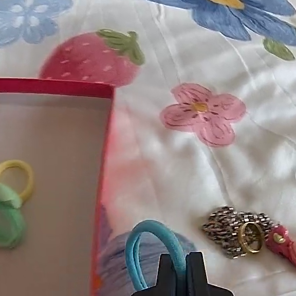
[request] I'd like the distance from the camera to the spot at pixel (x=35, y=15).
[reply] 36.4 centimeters
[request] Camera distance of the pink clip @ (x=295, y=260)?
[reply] 19.3 centimeters
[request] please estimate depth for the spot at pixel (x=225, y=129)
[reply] 28.6 centimeters
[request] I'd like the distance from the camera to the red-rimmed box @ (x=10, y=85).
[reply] 26.7 centimeters
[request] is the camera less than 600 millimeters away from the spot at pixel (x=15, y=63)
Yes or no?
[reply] yes
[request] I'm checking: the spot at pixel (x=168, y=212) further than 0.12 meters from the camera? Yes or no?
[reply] yes
